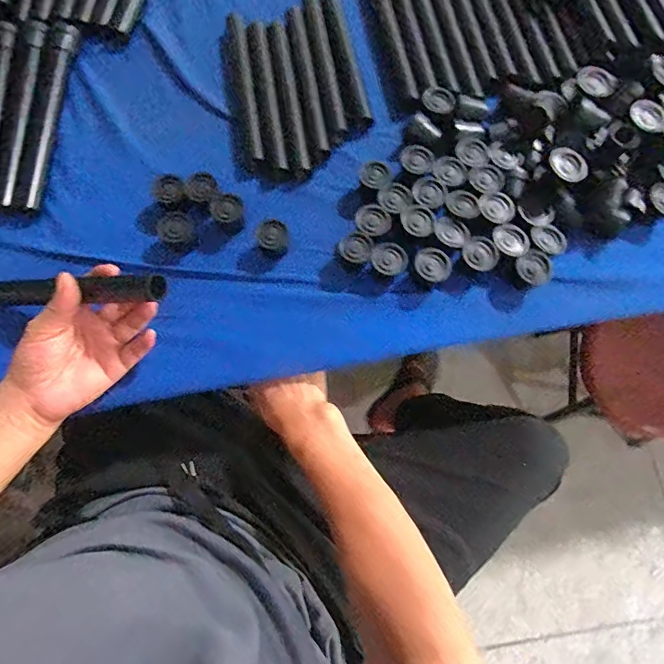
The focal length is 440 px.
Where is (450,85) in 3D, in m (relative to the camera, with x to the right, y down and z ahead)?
(0.140, -0.291, 0.514)

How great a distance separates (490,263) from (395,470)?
0.27m

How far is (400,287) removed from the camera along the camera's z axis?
46.3 centimetres

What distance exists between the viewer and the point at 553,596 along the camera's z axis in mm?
957

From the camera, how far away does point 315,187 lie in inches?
19.22

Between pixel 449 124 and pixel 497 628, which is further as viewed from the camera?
pixel 497 628

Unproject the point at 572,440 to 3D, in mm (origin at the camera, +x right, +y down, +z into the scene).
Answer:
(690, 311, 1248)

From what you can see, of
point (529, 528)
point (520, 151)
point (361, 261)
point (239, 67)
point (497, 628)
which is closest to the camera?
point (361, 261)

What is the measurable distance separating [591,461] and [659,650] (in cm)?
42.5

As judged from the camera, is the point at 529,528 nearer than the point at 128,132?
No

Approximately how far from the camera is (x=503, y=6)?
0.55 metres

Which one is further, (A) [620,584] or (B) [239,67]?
(A) [620,584]

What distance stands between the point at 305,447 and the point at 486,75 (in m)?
0.48

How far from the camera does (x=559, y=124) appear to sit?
18.84 inches

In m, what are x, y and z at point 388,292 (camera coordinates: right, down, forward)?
(0.060, -0.042, 0.464)

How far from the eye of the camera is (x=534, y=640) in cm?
96.0

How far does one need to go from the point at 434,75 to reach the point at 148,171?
349mm

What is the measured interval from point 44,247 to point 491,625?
1105 mm

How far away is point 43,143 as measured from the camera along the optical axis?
49.1 centimetres

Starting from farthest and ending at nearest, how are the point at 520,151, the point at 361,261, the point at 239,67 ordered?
the point at 239,67
the point at 520,151
the point at 361,261

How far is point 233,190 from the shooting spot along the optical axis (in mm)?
467

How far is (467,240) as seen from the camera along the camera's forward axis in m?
0.45

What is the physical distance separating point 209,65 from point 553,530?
1.33 meters
